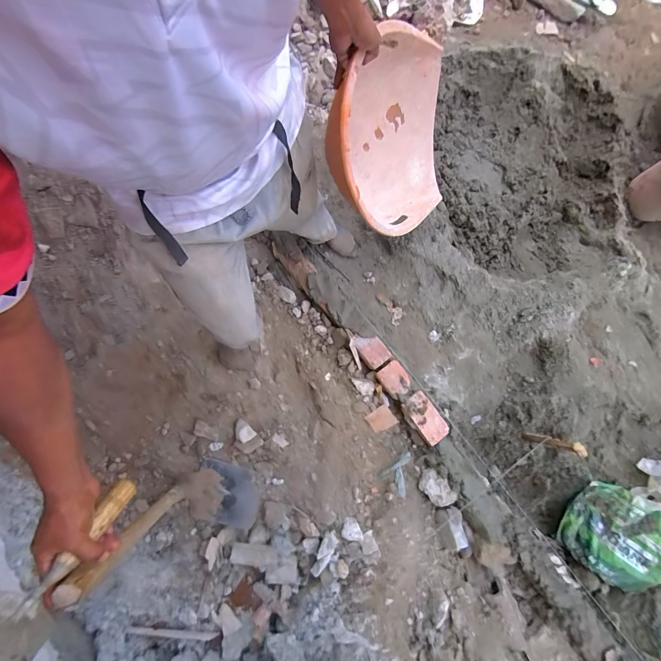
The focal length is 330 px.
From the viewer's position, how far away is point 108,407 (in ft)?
3.43

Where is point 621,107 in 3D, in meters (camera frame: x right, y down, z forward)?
(1.356, -1.038, 1.536)

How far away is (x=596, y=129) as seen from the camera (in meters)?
1.35

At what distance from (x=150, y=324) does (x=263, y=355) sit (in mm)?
391

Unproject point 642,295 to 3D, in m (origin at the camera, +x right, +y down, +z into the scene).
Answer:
(1.169, -0.130, 1.236)

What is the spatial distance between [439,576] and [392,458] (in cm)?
36.4

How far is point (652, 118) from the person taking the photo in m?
1.42

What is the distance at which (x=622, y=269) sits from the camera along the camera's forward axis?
3.812 ft

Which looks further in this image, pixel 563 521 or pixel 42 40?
pixel 563 521

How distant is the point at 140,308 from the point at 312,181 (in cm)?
72.9

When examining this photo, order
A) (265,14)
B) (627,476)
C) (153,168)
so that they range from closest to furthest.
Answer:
(265,14) → (153,168) → (627,476)

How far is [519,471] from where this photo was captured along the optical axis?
1.19m

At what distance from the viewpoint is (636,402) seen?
110.6 centimetres

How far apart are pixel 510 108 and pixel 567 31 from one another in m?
0.59

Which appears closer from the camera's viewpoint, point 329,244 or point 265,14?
point 265,14

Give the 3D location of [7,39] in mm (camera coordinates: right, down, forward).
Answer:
(-171, -154, 175)

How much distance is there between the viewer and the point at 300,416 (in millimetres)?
1088

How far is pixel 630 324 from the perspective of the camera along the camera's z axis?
1.20m

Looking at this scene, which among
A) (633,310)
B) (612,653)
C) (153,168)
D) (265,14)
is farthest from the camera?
(633,310)

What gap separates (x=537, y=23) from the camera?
1.62 m

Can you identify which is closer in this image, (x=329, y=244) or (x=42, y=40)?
(x=42, y=40)

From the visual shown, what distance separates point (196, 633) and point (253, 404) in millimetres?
646

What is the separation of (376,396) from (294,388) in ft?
0.91
